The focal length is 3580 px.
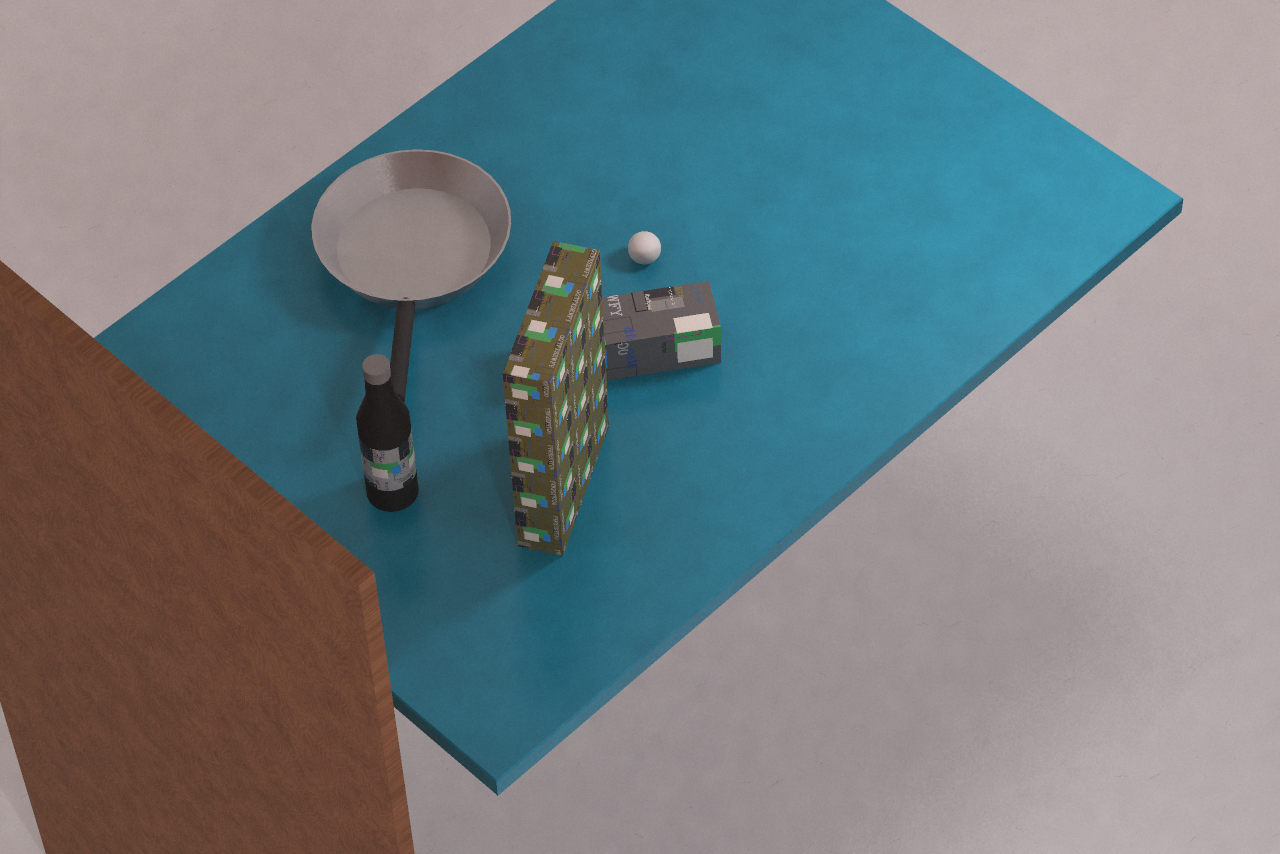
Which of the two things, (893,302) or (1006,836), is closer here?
(893,302)

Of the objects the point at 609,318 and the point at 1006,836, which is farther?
the point at 1006,836

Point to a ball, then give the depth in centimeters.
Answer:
[644,247], 427.0 centimeters

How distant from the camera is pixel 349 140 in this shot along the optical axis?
569.2cm

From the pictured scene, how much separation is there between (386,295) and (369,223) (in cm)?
11.7

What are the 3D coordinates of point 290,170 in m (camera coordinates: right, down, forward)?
(-0.553, -0.406, 5.655)

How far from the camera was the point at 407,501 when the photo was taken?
4.078 m

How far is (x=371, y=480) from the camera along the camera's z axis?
404.6 centimetres

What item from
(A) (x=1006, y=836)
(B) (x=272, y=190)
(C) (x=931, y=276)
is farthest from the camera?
(B) (x=272, y=190)

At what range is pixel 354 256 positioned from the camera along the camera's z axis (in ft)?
14.151

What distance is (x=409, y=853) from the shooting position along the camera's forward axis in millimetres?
3776

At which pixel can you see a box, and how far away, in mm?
(557,397), 3838 mm

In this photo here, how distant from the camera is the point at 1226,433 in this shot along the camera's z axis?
529.1 cm

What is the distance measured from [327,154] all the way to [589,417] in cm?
175.5

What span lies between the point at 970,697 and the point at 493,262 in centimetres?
115.2

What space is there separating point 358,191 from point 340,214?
0.039 m

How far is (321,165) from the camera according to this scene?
5.660 metres

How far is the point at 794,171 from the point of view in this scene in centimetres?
438.5

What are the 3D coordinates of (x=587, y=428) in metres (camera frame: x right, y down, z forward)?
(-0.059, 0.002, 4.029)
